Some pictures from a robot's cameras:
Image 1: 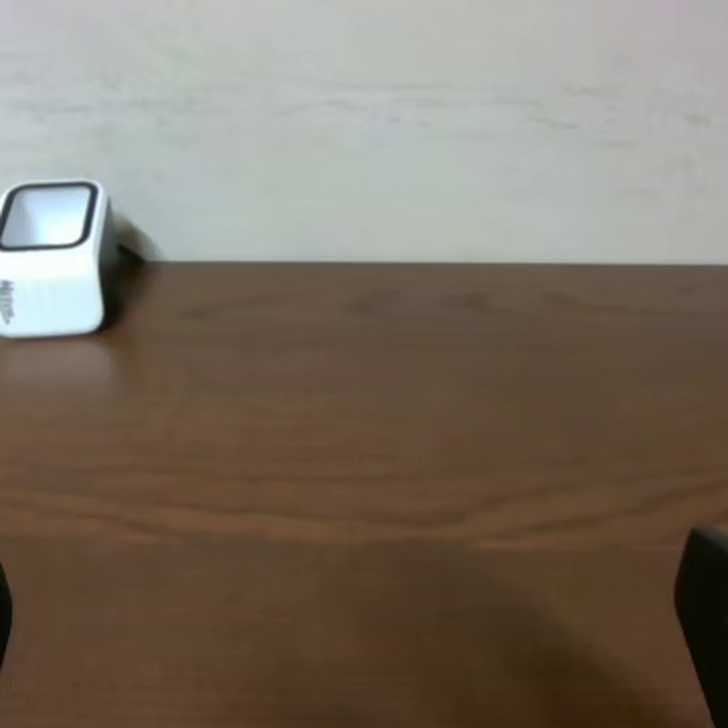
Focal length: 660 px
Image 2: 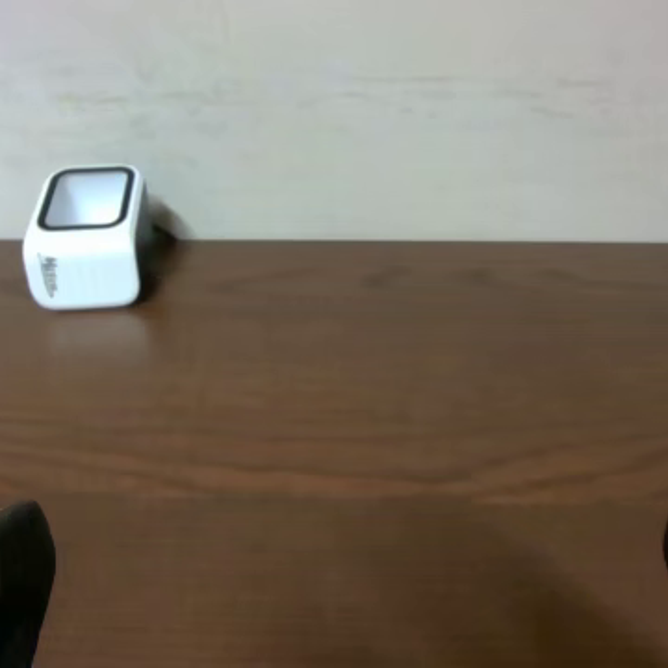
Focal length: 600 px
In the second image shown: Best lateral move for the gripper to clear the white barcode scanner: right.
